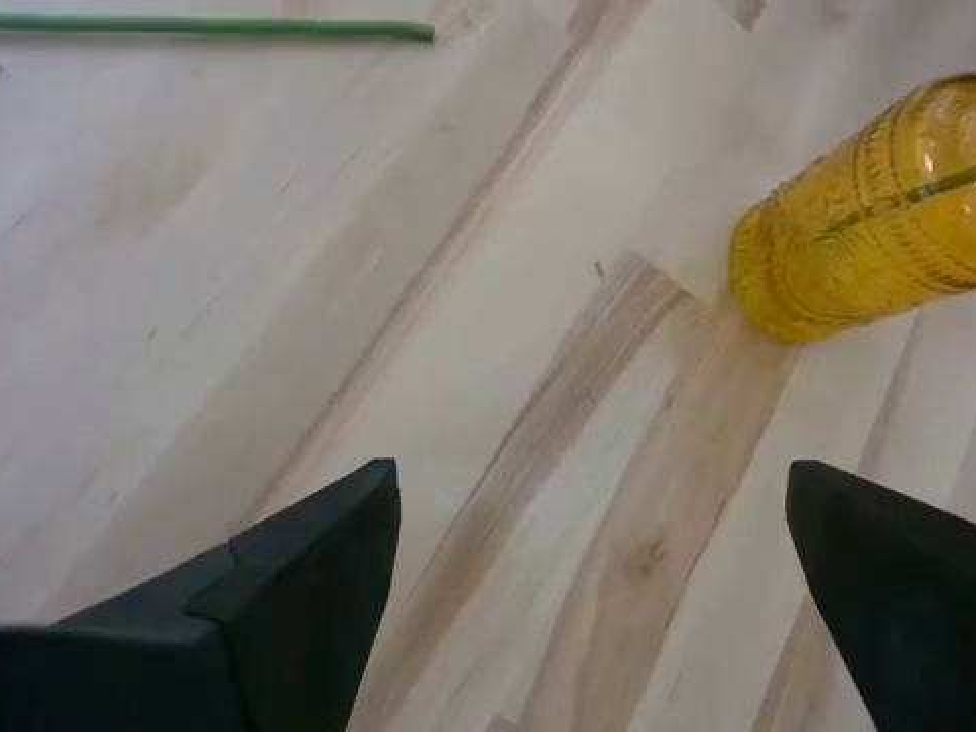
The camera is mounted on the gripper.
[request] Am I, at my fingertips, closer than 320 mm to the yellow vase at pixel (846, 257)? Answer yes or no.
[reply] yes
